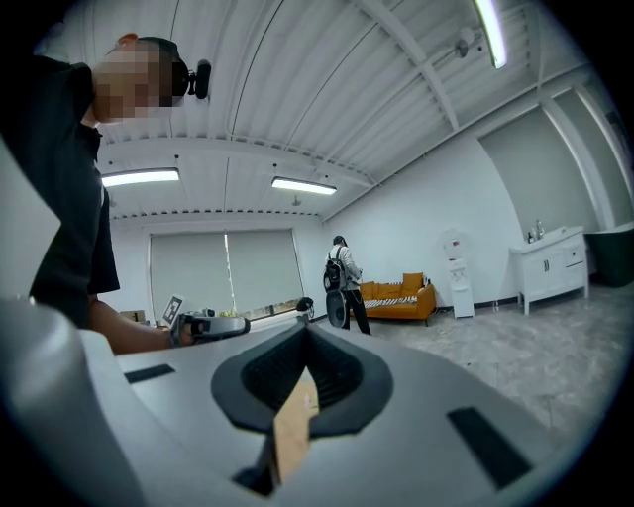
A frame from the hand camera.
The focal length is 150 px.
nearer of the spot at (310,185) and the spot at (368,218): the spot at (310,185)
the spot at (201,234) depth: 3.1 m
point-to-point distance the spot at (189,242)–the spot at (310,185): 2.9 m
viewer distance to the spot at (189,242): 2.9 m
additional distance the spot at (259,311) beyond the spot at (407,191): 0.8 m
